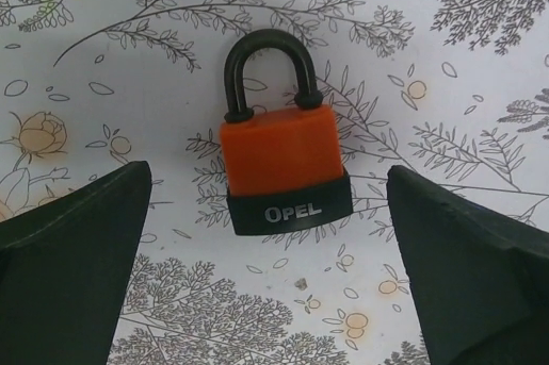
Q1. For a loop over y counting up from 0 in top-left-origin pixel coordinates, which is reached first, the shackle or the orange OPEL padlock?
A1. the shackle

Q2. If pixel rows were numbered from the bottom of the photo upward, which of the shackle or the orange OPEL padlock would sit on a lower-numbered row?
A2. the orange OPEL padlock

